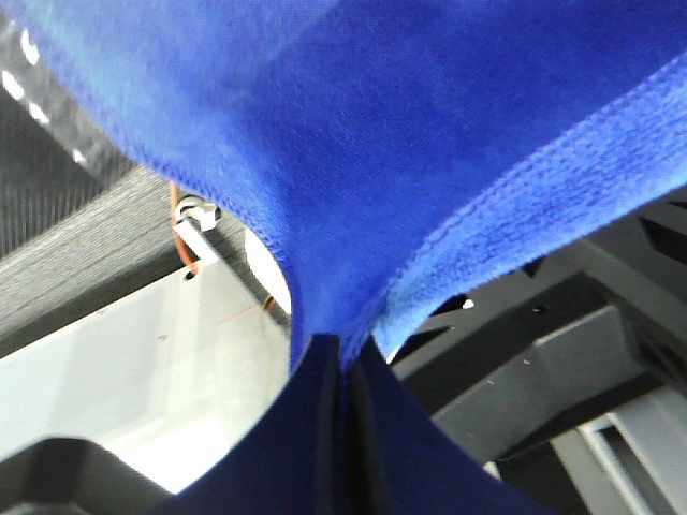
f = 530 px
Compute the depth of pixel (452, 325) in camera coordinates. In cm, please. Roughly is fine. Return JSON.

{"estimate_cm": 30}

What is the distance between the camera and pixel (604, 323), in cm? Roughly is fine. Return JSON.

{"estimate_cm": 27}

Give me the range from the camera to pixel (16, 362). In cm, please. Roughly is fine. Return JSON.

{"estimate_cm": 94}

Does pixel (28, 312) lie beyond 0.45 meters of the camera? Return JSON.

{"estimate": true}

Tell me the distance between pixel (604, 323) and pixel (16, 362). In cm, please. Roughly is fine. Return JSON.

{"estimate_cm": 98}

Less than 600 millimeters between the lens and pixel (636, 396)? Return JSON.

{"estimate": true}

